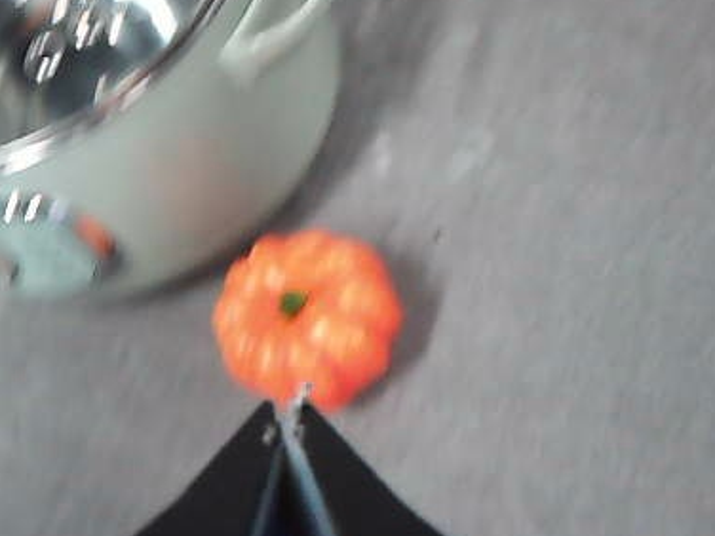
How far ahead along the tool axis is the pumpkin seen at 309,320 from the TCP?
Still 21.0cm.
How far does the hand have to reach forward to get level with the pot seen at 177,175?
Around 24.8cm to go.
Where does the pumpkin seen at 309,320 sit laterally compared with the fingertips?
1.1cm right or so.
Is the pot seen at 177,175 on the left or right of the gripper as seen in the photo?
The pot seen at 177,175? left.
